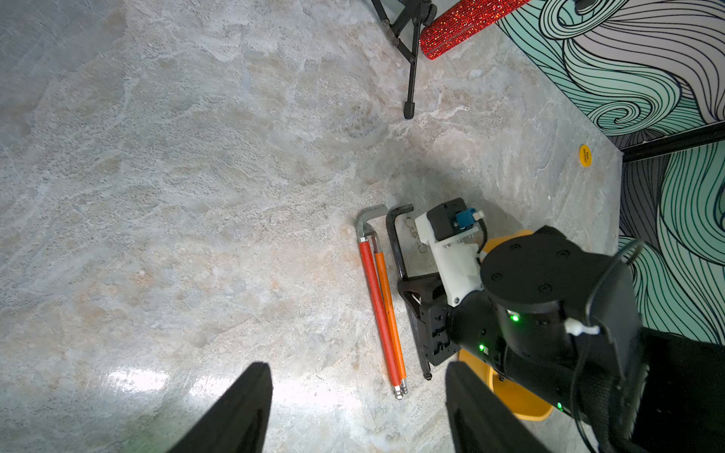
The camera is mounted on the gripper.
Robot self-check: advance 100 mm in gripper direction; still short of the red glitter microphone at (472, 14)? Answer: yep
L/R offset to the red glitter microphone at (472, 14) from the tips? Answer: 13.0 cm to the right
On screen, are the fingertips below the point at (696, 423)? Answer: nope
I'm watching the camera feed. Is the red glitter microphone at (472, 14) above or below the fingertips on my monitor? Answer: above
